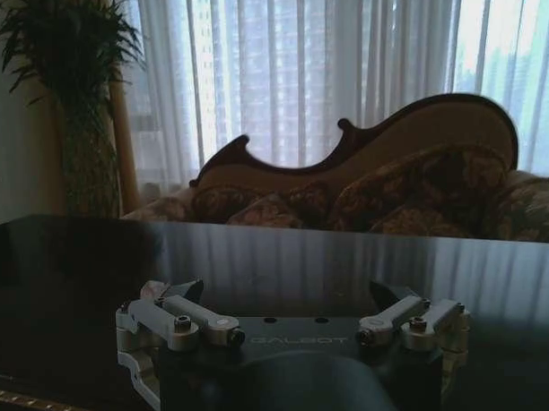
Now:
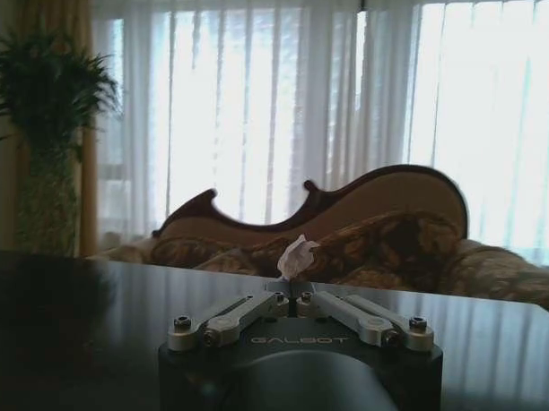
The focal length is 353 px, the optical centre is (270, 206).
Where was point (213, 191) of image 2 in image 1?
[245, 136]
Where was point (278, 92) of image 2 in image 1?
[305, 22]
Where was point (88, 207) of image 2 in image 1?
[125, 160]
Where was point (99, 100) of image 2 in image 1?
[121, 50]
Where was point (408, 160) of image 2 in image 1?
[451, 87]
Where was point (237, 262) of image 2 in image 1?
[275, 208]
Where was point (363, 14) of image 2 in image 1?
out of view
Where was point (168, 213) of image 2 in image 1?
[203, 161]
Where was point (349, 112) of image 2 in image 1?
[384, 38]
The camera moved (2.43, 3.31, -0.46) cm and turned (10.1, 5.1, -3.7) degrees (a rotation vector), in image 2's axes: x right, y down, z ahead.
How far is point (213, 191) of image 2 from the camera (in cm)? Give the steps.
In image 1: (245, 136)
Lens distortion: small
With the camera's turn undone = (245, 136) rotated by (-10.1, -5.1, 3.7) degrees = (216, 196)
Disparity in y = 196 - 191 = 5 px, too small to triangulate
Depth by eye ~ 197.9 cm
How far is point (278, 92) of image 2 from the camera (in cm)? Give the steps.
In image 1: (305, 22)
Lens distortion: small
With the camera's turn undone = (305, 22) rotated by (-10.1, -5.1, 3.7) degrees = (281, 97)
Disparity in y = 97 - 92 = 5 px, too small to triangulate
Depth by eye ~ 242.1 cm
